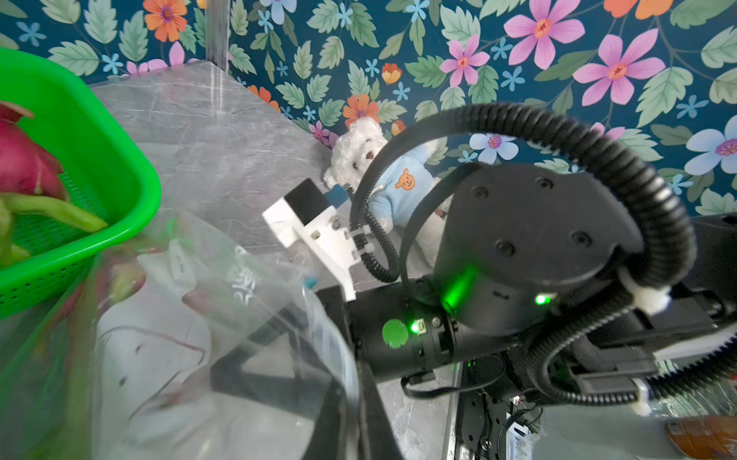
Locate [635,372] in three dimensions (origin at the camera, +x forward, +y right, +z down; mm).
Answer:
(131, 143, 67)

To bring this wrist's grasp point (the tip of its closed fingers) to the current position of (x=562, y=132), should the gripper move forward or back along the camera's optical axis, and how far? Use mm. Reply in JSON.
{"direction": "back", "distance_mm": 23}

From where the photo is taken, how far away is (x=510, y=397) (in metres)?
0.342

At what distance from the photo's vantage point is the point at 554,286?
8.1 cm

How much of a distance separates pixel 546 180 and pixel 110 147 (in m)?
0.391

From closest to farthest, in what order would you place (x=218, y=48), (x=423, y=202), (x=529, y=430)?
(x=423, y=202) → (x=529, y=430) → (x=218, y=48)

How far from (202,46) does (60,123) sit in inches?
14.98

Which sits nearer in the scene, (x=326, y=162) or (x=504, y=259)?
(x=504, y=259)

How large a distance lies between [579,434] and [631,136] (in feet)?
1.540

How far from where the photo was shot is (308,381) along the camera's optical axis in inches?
4.19

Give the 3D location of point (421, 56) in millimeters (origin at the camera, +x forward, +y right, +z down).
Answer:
(478, 122, -306)

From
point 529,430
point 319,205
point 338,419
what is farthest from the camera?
point 529,430

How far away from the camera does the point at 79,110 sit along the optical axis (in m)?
0.288

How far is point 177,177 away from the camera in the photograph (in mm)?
387

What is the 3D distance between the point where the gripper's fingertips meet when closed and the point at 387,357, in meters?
0.054

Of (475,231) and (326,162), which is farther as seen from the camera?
(326,162)

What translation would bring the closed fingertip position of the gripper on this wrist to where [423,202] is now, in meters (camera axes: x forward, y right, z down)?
(0.019, 0.029, -0.063)

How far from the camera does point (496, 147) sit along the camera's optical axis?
1.689 feet

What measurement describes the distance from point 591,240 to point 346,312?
11.7 cm

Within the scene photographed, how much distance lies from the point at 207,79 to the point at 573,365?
0.697 m

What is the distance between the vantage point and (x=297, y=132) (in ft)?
1.855

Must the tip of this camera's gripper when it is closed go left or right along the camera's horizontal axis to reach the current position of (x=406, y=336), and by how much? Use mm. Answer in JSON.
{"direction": "right", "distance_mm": 28}

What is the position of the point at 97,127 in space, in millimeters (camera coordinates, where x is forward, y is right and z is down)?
(281, -284, -108)

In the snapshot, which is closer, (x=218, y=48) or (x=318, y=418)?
(x=318, y=418)

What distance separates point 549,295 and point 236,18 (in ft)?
2.444

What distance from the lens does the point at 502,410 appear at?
1.192ft

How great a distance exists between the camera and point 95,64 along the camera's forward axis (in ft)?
1.412
